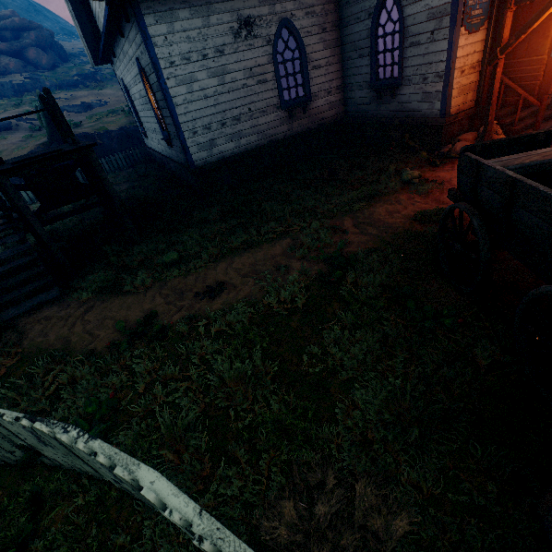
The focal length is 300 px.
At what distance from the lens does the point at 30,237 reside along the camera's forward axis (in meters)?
9.70

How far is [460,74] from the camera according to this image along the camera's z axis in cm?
752

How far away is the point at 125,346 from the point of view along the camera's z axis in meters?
4.17

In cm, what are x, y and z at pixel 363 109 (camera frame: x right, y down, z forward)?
(294, -560, 1010)

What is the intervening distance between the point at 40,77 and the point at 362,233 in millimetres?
43807

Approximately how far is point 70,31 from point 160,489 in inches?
3333

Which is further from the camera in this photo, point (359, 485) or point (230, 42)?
point (230, 42)

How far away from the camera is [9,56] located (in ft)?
109

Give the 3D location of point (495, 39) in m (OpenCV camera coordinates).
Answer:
(5.35, -5.77, 7.38)

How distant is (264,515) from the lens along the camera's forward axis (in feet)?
7.06

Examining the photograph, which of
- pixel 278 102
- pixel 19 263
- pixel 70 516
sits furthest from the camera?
pixel 278 102

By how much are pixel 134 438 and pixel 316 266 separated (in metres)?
3.57

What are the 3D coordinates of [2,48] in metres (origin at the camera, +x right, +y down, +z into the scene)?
(-29.92, -24.83, 32.66)

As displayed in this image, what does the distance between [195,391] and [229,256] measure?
3192mm

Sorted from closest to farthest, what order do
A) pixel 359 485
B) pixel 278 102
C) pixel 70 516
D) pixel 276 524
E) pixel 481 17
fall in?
pixel 276 524 < pixel 359 485 < pixel 70 516 < pixel 481 17 < pixel 278 102

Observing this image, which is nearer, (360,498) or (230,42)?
(360,498)

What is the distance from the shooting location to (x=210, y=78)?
8.45m

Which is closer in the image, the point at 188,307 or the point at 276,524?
the point at 276,524

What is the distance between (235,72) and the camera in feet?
28.5

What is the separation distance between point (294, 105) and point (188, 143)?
12.2ft

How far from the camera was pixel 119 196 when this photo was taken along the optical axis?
701 centimetres

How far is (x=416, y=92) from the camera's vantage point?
27.1 feet

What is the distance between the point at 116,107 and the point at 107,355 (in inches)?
1105
